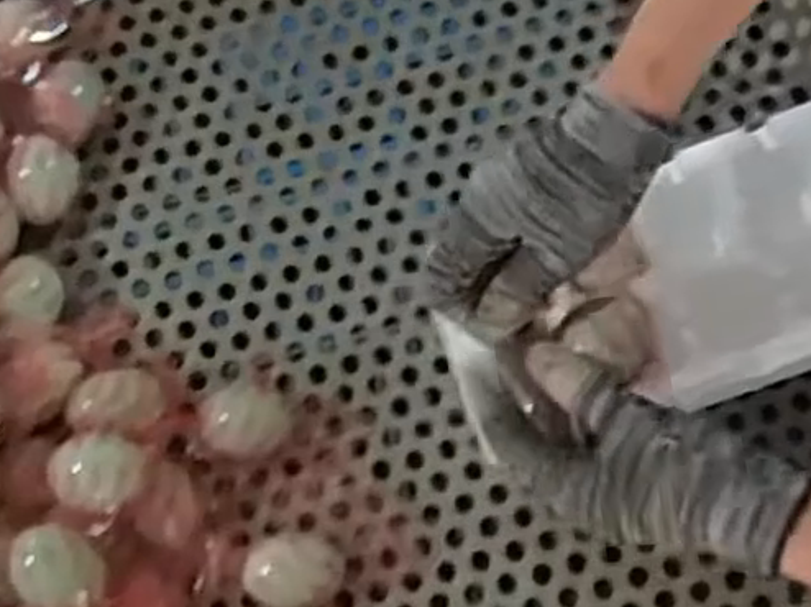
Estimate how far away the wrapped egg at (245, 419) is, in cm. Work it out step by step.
Opposite edges: (197, 418), (292, 418)
Actual size ≈ 5.9 cm
Size in pixels = 292 − 197 = 95 px
Focal length ≈ 1070 px
Depth = focal length × actual size / size in pixels = 1070 × 5.9 / 95 = 66.5 cm
